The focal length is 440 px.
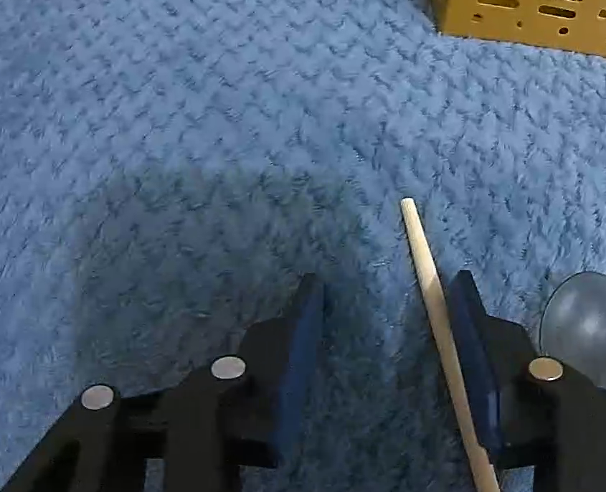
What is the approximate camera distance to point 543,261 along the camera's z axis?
0.131 meters

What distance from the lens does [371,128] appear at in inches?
6.18

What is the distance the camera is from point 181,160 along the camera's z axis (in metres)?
0.155

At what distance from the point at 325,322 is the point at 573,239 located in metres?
0.089

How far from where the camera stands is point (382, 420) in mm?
116

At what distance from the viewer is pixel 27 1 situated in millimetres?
213

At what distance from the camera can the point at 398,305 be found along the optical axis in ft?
0.426

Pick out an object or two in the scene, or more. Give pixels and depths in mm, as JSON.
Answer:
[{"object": "blue towel", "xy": [171, 93], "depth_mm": 170}, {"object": "grey-blue spoon", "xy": [589, 319], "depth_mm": 114}]

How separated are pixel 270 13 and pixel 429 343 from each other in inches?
6.32

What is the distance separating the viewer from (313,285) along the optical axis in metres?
0.118

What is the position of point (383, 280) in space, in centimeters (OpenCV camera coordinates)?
(2.4, 1.1, 13.3)

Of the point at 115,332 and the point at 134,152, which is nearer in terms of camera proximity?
the point at 115,332

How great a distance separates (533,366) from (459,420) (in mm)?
45

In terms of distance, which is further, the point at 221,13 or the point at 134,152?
the point at 221,13

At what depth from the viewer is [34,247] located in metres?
0.144

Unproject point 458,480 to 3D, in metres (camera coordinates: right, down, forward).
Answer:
(0.040, 0.068, 0.107)

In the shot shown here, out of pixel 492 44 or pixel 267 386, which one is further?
pixel 492 44
